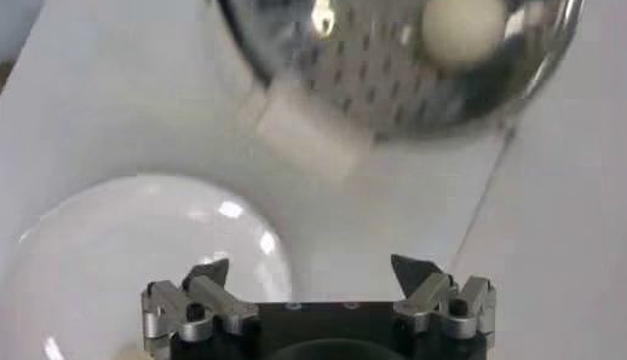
Seen from the camera, which is farther off, the surface at <462, 77> or the surface at <586, 48>? Answer: The surface at <586, 48>.
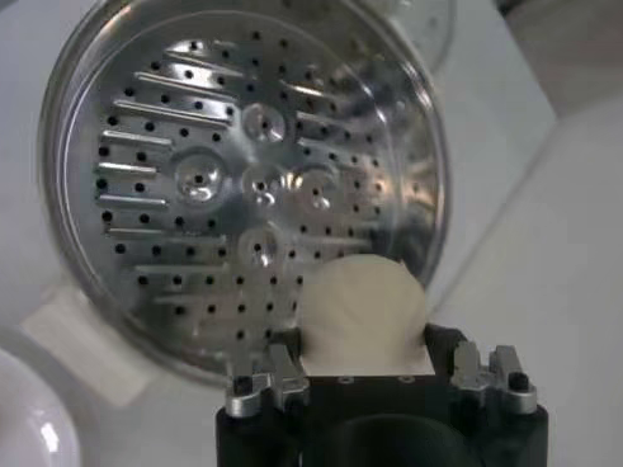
Seen from the camera, which is farther off, the surface at <393, 395> or the surface at <618, 372>? Answer: The surface at <618, 372>.
